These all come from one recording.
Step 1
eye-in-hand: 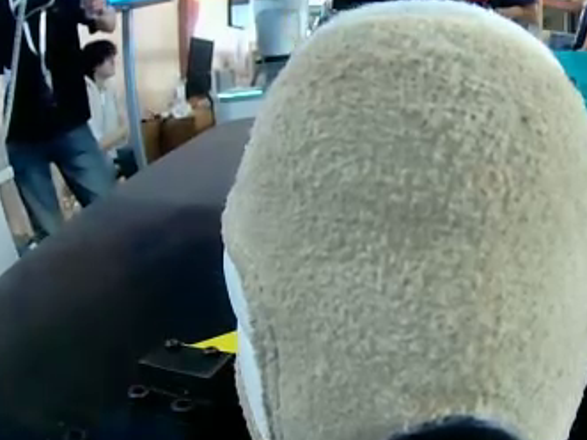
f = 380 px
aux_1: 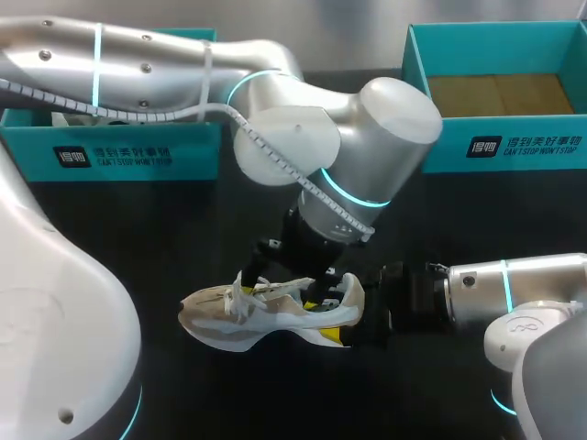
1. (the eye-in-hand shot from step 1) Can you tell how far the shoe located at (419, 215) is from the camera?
4 centimeters
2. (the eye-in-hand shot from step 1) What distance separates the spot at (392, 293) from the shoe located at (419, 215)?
1 centimeter
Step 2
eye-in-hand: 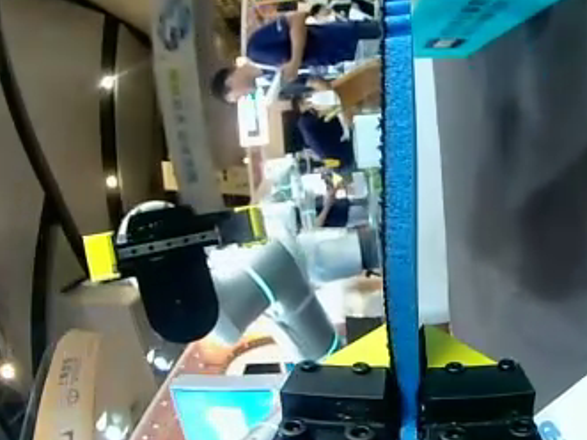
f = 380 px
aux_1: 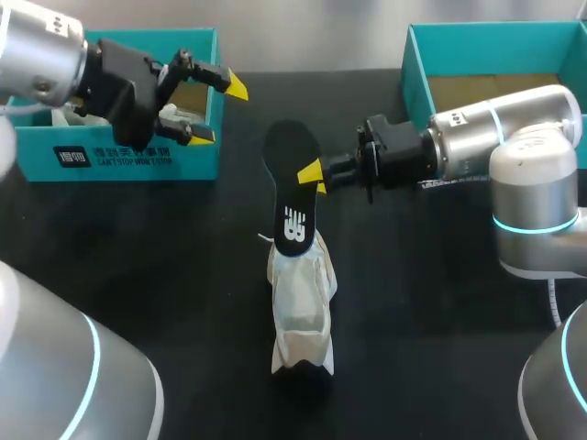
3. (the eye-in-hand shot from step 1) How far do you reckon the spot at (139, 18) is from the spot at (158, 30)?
41 centimeters
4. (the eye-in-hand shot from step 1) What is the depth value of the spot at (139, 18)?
332 centimeters
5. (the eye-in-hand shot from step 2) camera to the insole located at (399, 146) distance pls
8 centimeters
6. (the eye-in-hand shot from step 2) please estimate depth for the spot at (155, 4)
554 centimeters
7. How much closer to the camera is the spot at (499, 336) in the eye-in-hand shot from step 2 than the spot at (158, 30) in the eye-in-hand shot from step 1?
318 centimeters
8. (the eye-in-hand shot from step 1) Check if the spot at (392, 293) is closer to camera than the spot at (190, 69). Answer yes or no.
yes
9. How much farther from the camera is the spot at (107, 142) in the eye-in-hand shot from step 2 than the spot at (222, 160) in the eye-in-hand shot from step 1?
557 centimeters
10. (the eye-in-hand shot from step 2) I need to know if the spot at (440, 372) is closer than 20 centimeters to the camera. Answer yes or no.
yes
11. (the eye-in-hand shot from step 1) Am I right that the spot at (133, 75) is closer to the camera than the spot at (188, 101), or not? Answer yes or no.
yes
